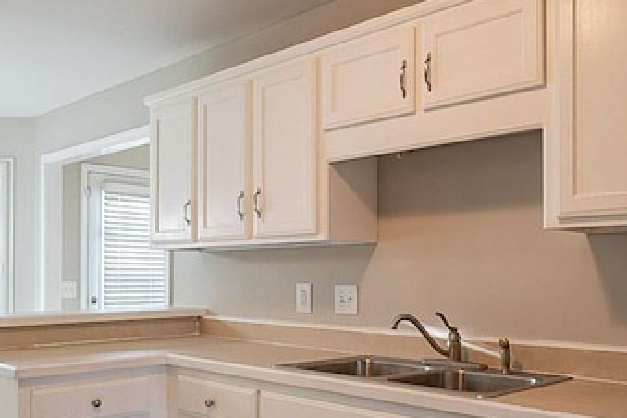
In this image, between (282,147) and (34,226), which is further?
(34,226)

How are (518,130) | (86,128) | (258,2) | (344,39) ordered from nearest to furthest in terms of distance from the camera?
(518,130), (344,39), (258,2), (86,128)

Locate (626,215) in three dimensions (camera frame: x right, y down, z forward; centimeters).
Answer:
(82, 2, 183)

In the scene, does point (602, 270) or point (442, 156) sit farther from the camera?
point (442, 156)

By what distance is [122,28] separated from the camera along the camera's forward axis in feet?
11.5

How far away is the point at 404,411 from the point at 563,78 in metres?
1.04

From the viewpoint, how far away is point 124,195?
5529 mm

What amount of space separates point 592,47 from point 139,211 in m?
4.35

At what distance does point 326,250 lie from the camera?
3.07 meters

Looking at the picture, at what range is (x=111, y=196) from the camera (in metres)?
5.44

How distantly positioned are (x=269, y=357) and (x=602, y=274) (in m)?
1.26

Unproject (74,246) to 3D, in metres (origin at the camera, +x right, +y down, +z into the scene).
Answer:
(-1.82, 0.29, 5.13)

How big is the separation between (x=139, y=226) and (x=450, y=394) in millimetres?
4245

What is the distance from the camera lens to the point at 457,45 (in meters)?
2.23

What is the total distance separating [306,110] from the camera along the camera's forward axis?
2.73 m

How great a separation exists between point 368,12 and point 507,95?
108 centimetres

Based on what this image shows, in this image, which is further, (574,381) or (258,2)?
(258,2)

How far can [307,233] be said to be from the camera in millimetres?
2700

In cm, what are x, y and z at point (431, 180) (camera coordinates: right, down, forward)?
(46, -11, 267)

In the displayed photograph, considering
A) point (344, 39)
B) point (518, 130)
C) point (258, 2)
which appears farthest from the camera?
point (258, 2)

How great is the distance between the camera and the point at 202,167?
10.5 ft

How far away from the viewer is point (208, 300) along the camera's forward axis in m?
3.70

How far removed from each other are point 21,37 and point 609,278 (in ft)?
10.1
